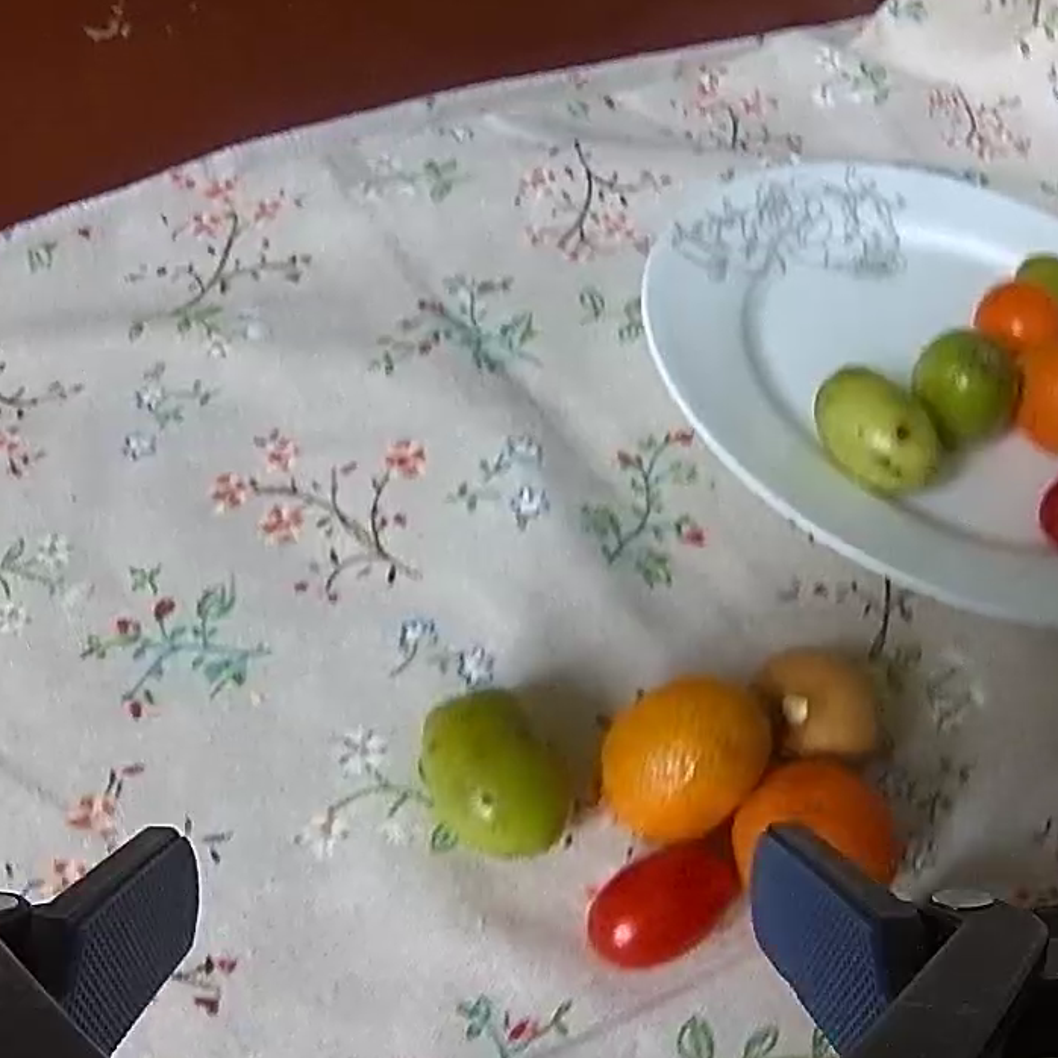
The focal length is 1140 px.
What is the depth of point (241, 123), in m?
0.353
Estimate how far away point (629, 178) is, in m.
0.362
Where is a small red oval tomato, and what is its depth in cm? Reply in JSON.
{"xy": [672, 898], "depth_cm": 19.9}
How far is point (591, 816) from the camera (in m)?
0.227
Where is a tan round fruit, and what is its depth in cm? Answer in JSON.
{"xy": [823, 705], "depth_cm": 21.8}
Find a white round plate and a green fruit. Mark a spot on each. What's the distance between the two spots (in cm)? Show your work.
White round plate: at (798, 275), depth ≈ 33.9 cm
Green fruit: at (873, 432), depth ≈ 26.3 cm
Difference in the image plane ≈ 6.0 cm
Depth difference = 33.9 − 26.3 = 7.6 cm
Distance = √(difference in the image plane² + depth difference²) = √(6.0² + 7.6²) = 9.7 cm
